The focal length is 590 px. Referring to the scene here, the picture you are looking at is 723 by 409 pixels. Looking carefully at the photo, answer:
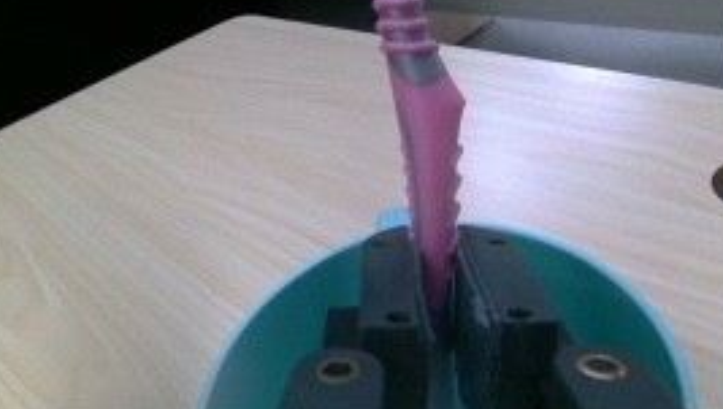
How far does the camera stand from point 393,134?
381mm

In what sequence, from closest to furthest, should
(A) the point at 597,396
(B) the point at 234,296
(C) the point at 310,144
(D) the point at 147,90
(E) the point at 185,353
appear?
(A) the point at 597,396 → (E) the point at 185,353 → (B) the point at 234,296 → (C) the point at 310,144 → (D) the point at 147,90

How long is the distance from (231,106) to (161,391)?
271 mm

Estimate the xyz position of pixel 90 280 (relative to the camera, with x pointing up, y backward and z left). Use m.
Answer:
(-0.042, -0.325, 0.148)

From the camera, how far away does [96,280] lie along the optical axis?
323 millimetres

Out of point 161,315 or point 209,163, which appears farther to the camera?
point 209,163

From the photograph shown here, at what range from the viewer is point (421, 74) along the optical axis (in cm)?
9.1

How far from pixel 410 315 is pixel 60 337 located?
10.58 inches

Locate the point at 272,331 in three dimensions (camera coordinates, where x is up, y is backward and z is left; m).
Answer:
(-0.028, -0.128, 0.019)

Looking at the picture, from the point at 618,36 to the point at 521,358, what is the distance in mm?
1708

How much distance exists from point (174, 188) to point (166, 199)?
0.037 feet

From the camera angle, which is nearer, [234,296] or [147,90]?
[234,296]

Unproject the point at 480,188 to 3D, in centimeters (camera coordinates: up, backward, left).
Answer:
(0.8, -31.4, -6.4)

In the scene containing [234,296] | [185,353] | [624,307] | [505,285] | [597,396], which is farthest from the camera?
[234,296]

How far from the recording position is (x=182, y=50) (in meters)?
0.608

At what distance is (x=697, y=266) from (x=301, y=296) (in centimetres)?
18.6

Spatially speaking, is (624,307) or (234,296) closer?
(624,307)

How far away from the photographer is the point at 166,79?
0.552m

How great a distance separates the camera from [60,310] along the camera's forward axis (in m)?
0.308

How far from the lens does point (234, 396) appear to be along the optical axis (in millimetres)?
117

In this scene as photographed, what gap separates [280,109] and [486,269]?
376 millimetres

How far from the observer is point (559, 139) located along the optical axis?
334 mm

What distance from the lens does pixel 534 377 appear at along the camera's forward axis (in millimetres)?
75
